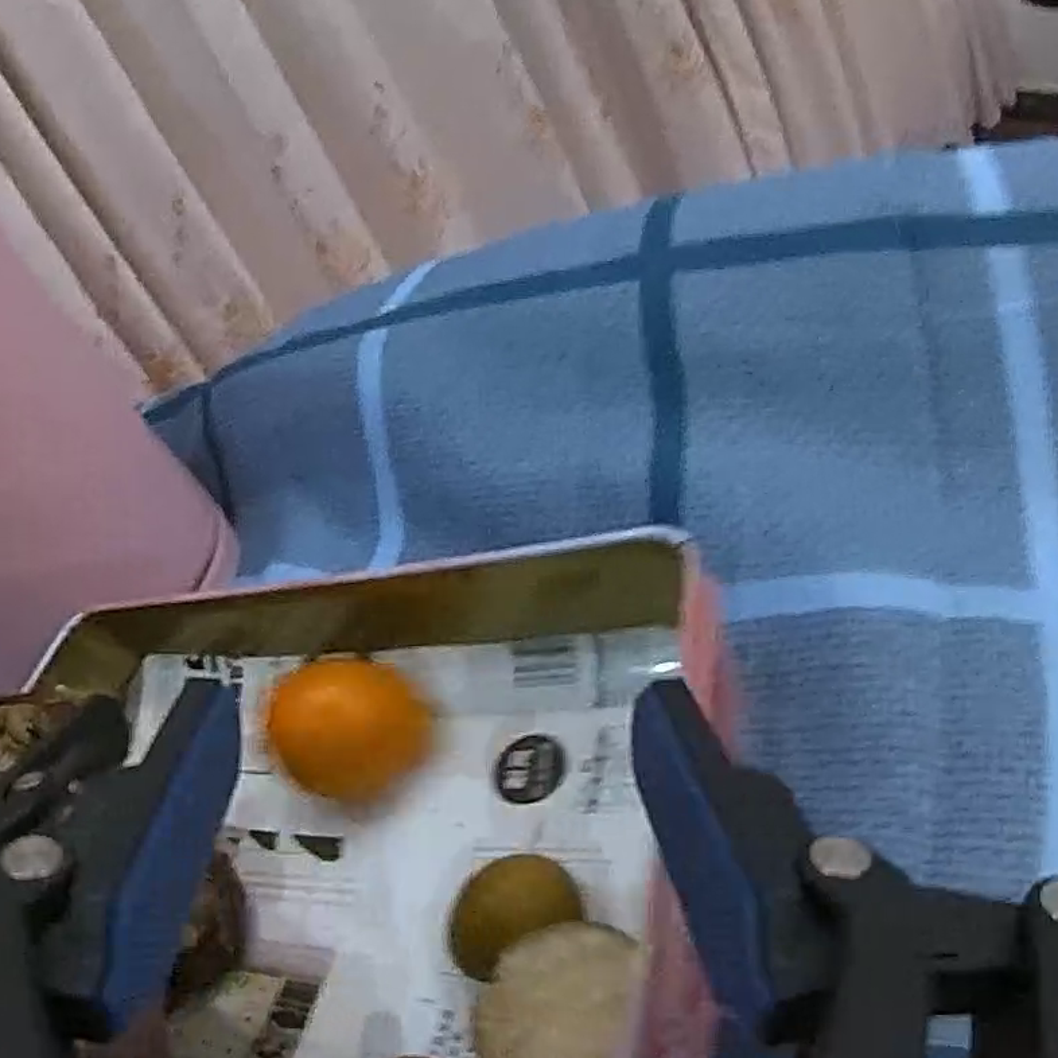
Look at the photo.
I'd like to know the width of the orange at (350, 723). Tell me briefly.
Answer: The orange at (350, 723) is approximately 1.5 inches in width.
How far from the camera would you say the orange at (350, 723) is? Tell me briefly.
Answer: From where the picture was taken, the orange at (350, 723) is about 7.6 inches away.
